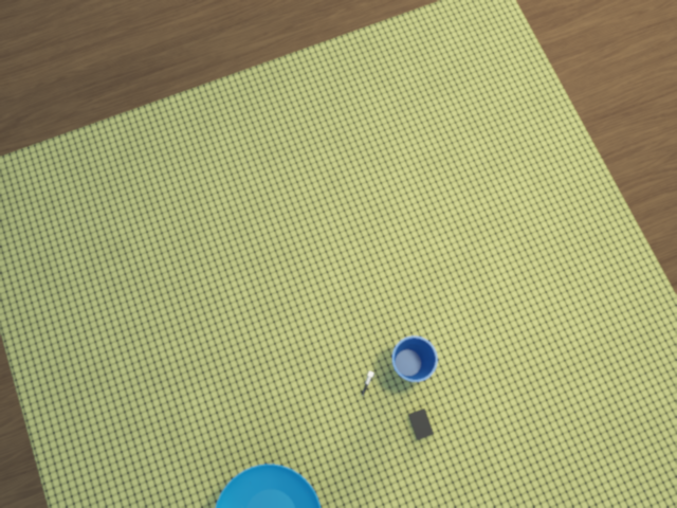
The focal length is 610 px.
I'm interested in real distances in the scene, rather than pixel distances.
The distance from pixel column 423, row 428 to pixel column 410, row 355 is 13.0 cm.
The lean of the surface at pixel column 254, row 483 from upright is 49 degrees.
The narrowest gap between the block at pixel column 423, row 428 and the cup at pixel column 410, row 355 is 5.6 cm.
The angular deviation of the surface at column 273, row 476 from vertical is 47 degrees.
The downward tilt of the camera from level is 76 degrees.
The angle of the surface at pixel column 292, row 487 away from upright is 49 degrees.
